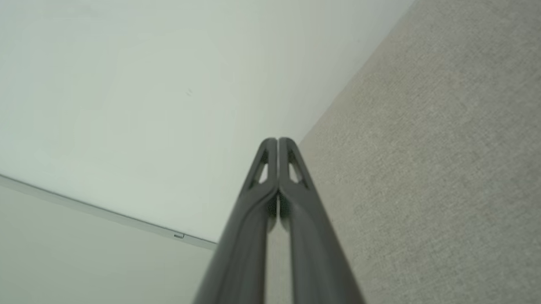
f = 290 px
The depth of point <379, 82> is 0.35 m.
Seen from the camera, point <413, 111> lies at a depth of 0.27 m.
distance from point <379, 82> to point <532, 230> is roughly 0.24 m
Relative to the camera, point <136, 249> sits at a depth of 1.10 m.
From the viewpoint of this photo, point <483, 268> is 0.17 m away.
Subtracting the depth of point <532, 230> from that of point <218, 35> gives 0.46 m.
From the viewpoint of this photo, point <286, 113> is 0.73 m away.
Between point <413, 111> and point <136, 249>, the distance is 1.13 m.
